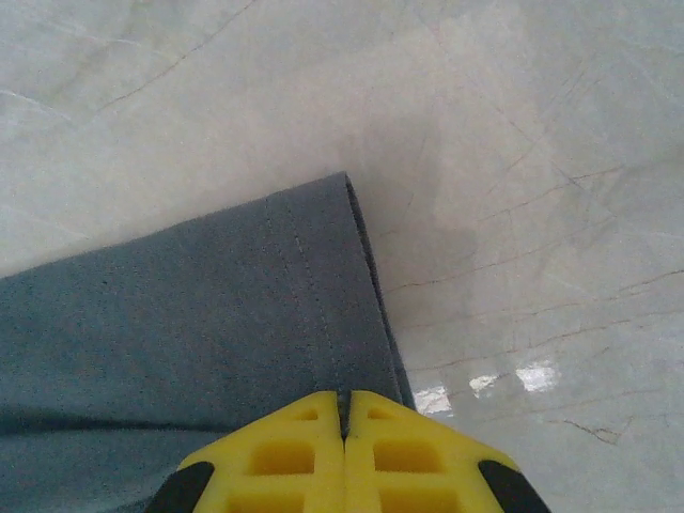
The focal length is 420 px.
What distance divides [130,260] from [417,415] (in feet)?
0.320

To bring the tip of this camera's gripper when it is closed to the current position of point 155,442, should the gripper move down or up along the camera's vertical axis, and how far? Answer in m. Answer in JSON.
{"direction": "down", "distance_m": 0.026}

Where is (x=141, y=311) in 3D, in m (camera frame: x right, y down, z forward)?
(-0.061, 0.017, 0.130)

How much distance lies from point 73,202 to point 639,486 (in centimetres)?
19.6

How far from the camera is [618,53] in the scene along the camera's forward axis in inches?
4.10

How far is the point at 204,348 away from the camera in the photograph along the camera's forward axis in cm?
12.9

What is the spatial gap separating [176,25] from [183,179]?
42 millimetres

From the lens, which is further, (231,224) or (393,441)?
(231,224)

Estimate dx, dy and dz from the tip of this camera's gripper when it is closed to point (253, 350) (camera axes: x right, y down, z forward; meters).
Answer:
(-0.026, -0.007, 0.033)

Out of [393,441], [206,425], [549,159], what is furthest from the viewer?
[206,425]

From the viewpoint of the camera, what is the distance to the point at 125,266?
0.424 ft

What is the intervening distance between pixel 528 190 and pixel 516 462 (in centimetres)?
8.5

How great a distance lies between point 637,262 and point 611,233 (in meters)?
0.011

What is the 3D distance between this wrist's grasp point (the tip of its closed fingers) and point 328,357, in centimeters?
2.9

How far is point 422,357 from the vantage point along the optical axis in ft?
0.419

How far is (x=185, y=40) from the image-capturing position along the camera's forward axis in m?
0.115

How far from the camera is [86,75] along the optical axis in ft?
0.394

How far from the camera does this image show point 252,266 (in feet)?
0.400

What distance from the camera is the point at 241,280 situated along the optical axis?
12.3 centimetres

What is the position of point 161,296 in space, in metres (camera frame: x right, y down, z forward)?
(-0.054, 0.012, 0.129)

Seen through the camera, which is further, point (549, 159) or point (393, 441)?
point (549, 159)

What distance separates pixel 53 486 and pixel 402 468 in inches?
5.48

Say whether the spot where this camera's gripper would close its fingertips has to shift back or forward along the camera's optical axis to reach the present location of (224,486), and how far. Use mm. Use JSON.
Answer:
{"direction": "back", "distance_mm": 36}

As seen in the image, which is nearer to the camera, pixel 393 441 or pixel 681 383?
pixel 393 441

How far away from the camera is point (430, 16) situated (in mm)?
107

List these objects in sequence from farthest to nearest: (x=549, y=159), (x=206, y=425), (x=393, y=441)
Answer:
(x=206, y=425), (x=549, y=159), (x=393, y=441)

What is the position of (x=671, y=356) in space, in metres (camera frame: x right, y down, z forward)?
(0.096, 0.028, 0.119)
